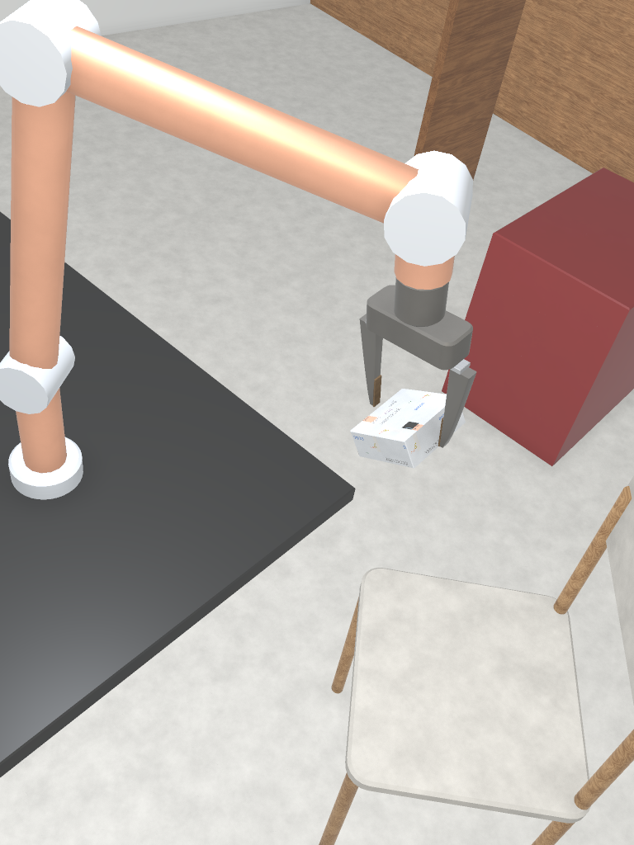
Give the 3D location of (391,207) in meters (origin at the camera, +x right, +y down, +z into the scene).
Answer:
(0.064, -0.185, 0.738)

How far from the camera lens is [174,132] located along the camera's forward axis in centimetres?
75.6

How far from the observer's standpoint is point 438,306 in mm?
827

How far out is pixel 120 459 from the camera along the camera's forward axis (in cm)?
121.4

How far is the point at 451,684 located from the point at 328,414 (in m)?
1.234

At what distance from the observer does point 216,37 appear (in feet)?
14.971

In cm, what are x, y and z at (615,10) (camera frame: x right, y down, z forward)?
(127.6, -176.3, 365.8)

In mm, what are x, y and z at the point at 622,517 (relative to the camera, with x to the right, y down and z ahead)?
(523, 163, 1467)

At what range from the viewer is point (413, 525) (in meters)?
2.396

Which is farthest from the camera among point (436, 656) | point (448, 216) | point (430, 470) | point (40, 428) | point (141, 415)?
point (430, 470)

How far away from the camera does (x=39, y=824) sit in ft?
5.648

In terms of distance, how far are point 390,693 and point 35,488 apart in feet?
2.467

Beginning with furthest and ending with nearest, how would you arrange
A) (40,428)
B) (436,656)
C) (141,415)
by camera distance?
(436,656) → (141,415) → (40,428)

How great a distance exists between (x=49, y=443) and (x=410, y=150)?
3.230m

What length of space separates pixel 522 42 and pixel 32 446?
12.288 feet

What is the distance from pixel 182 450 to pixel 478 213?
272.4cm

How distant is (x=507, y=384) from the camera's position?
259.8cm

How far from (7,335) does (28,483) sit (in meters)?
0.345

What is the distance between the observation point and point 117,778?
180.5 cm

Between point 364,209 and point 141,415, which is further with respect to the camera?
point 141,415

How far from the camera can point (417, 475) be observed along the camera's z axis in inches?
99.61

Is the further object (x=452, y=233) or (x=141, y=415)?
(x=141, y=415)

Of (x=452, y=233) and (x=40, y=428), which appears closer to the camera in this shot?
(x=452, y=233)
